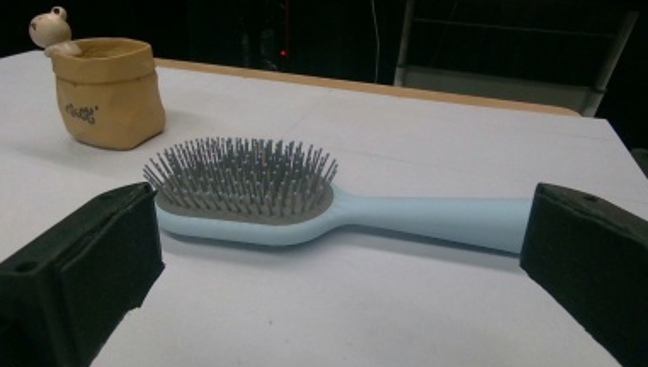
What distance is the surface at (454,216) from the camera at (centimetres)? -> 20.8 centimetres
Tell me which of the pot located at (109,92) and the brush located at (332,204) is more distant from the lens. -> The pot
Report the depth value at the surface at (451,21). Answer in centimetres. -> 157.5 centimetres
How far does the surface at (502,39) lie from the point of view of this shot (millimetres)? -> 1599 millimetres
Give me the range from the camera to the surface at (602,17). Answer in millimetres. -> 1490 millimetres
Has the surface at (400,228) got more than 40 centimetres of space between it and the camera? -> No
